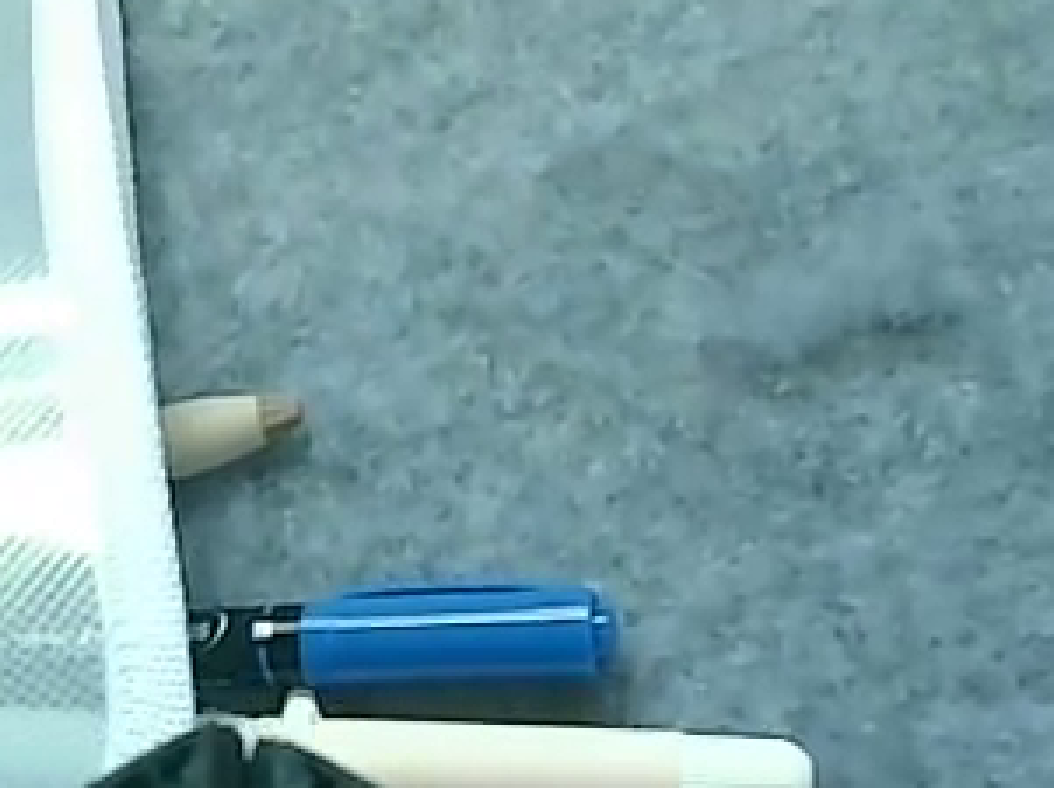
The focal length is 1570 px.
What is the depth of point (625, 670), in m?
0.204
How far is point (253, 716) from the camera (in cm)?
21.0
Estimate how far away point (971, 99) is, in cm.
22.5
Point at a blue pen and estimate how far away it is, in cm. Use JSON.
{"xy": [425, 639], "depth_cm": 20.2}
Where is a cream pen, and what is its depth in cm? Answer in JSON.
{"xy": [548, 779], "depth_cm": 19.3}
